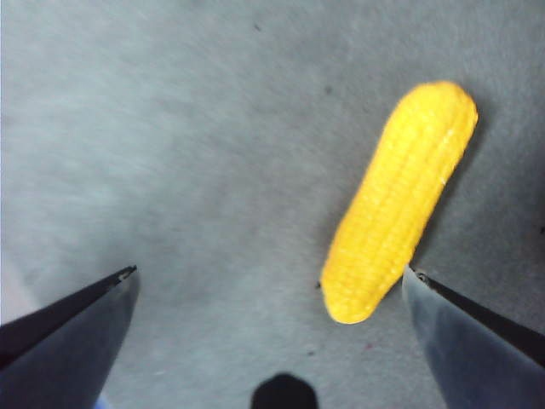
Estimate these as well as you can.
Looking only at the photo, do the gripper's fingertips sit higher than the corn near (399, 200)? no
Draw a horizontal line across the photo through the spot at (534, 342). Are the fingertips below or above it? above
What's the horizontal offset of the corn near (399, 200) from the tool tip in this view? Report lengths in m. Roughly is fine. right: 0.06 m
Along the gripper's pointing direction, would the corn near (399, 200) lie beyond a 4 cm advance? yes
